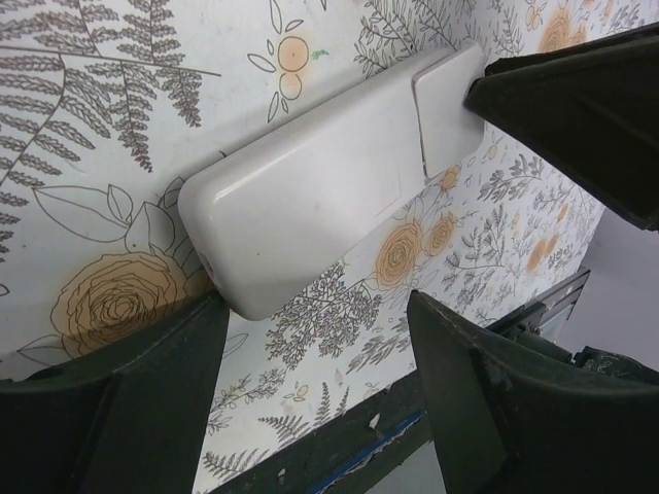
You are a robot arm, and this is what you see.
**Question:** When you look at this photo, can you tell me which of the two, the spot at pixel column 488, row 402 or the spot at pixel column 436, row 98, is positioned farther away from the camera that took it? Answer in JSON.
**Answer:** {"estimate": "spot at pixel column 436, row 98"}

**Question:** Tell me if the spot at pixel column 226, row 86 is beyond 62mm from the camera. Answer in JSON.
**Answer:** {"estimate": true}

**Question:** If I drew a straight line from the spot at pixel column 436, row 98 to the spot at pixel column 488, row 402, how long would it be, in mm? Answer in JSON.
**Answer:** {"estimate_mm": 120}

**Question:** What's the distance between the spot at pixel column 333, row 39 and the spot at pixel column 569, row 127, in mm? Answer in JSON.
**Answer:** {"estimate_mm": 90}

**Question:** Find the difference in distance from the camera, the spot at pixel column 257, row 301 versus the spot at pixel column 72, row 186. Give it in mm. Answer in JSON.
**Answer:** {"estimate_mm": 32}

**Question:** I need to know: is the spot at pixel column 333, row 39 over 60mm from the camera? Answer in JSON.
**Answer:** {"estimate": true}

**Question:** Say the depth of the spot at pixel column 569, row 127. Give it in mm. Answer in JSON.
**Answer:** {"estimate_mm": 144}

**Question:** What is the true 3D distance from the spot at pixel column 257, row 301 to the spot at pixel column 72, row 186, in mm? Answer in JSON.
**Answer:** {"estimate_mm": 63}

